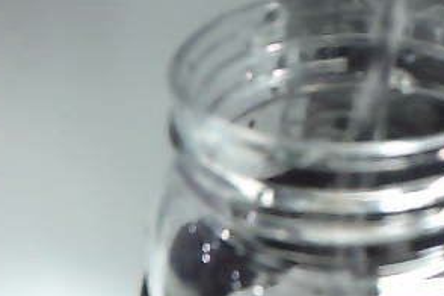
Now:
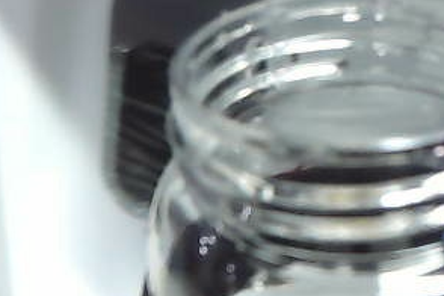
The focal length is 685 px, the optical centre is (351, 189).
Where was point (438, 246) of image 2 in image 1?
moved
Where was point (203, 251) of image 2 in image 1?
moved
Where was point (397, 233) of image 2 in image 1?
moved
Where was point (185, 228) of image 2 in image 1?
moved
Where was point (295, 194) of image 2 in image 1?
moved
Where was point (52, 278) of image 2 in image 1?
out of view
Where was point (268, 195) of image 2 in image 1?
moved
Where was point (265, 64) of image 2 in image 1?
moved
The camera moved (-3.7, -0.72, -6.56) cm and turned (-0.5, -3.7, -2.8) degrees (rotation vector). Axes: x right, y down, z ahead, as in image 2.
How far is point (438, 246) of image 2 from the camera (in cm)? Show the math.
Match in image 1: it moved, so can't triangulate
Estimated depth ≈ 8.2 cm
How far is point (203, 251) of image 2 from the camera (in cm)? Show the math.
Match in image 1: it moved, so can't triangulate
Estimated depth ≈ 8.5 cm
